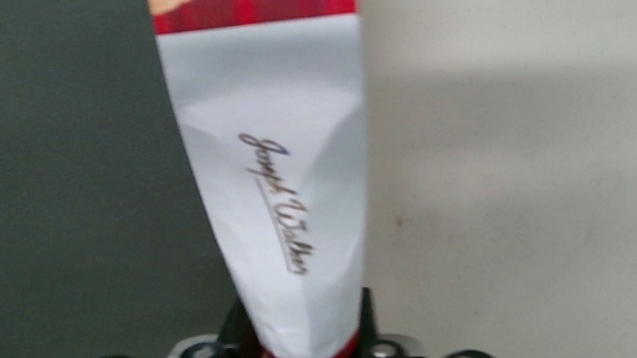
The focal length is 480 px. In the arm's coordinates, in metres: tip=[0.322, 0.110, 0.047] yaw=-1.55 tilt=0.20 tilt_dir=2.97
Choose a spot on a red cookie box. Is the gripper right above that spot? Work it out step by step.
Red cookie box: pixel (267, 158)
Spot straight below the gripper: (299, 306)
Gap right in the picture ≈ 0.000 m
Gap up in the picture ≈ 0.070 m
Picture right, in the arm's axes = (cos(yaw), sin(yaw)) = (cos(-1.55), sin(-1.55)) = (0.021, -1.000)
Picture up, in the arm's axes = (-sin(yaw), cos(yaw)) = (1.000, 0.021)
Move = gap right × picture right + gap up × picture up = 0.000 × (0.021, -1.000) + 0.070 × (1.000, 0.021) = (0.070, 0.001) m
Goal = tip + move = (0.322, 0.110) + (0.070, 0.001) = (0.392, 0.111) m
Distance to move = √(0.070² + 0.001²) = 0.070 m
Lined up (within 0.02 m)? 0.070 ≥ 0.02, so no
